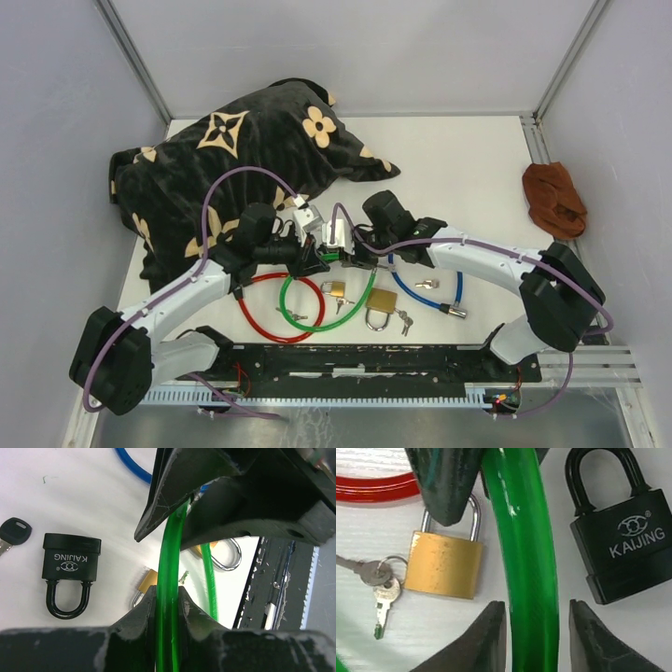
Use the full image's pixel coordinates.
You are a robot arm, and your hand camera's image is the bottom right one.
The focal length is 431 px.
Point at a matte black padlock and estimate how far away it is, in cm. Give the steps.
Pixel: (630, 546)
Edge pixels: (572, 531), (663, 494)
Size in the image = sqrt((663 - 572)^2 + (531 - 494)^2) = 98 px
True size: about 5.3 cm
Distance = focal length * true size / size in the image = 431 * 5.3 / 98 = 23.3 cm
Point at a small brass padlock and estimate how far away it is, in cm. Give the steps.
Pixel: (443, 563)
Edge pixels: (412, 539), (483, 549)
Size in the image = sqrt((483 - 412)^2 + (549 - 539)^2) = 72 px
True size: about 3.7 cm
Distance = focal length * true size / size in the image = 431 * 3.7 / 72 = 22.1 cm
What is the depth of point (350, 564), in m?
0.226
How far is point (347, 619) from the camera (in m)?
0.227
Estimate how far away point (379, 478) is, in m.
0.229
